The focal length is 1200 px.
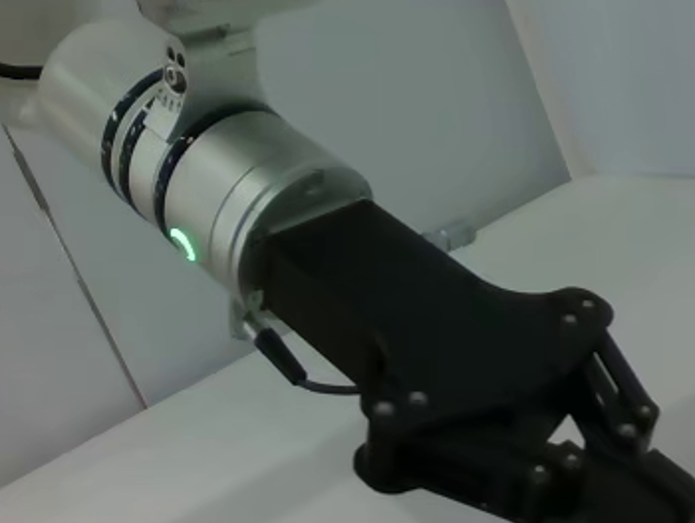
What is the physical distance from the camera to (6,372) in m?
0.851

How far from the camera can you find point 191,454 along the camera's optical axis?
2.483 ft

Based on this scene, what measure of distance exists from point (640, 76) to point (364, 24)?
20.8cm

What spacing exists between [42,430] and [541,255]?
14.82 inches

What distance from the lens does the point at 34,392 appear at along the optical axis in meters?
0.861

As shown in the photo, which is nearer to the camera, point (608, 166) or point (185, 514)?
point (185, 514)

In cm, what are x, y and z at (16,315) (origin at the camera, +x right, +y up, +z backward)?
(-23.3, -3.8, -84.6)

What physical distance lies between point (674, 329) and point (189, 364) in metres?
0.396

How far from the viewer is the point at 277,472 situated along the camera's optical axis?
0.673 metres

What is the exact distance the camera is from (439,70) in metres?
0.935

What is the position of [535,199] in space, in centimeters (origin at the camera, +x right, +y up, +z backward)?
(15.1, 5.0, -97.0)

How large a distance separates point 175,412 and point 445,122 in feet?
1.018

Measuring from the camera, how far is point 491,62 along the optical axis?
3.120 feet

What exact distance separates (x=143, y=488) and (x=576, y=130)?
0.443 m

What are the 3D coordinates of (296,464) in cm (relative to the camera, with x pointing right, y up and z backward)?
(-2.8, -11.3, -67.2)

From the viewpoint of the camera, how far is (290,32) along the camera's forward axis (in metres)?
0.884

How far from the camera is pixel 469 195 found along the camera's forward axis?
965 millimetres

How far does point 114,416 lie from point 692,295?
43.2cm

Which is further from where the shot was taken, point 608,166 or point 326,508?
point 608,166

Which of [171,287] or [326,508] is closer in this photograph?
[326,508]

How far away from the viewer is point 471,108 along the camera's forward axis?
952 mm
